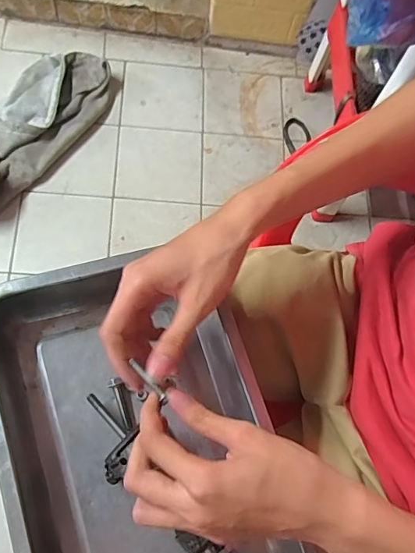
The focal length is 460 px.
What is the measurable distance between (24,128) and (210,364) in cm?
91.5

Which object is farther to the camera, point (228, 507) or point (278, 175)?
point (278, 175)

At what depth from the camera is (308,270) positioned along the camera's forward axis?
18.23 inches

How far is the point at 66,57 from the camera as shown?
1201 millimetres

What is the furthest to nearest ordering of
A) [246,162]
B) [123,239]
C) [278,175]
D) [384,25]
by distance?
[246,162], [123,239], [384,25], [278,175]

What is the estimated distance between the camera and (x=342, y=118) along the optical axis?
3.309 feet

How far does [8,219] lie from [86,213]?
172mm

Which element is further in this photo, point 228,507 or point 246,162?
point 246,162

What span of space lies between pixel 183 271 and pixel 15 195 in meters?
0.878

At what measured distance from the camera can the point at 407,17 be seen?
0.565m

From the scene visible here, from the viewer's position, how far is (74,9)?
130.6cm

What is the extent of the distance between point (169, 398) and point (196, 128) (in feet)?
3.366

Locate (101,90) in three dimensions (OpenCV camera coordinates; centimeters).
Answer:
(-26.7, -45.9, 120.9)

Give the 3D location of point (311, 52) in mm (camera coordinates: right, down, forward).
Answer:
(276, -591, 1327)

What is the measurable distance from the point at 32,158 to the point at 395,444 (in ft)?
3.301

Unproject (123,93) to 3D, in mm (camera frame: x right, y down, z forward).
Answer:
(-218, -466, 1251)

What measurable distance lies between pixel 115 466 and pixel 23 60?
1248 millimetres

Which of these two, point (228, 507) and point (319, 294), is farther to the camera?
point (319, 294)

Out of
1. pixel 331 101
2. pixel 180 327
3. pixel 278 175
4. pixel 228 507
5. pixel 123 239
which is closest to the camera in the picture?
pixel 228 507

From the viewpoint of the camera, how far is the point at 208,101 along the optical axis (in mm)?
1265

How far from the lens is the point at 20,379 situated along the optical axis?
0.396 m

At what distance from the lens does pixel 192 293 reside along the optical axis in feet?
1.051

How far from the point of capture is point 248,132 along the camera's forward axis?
124.9 cm
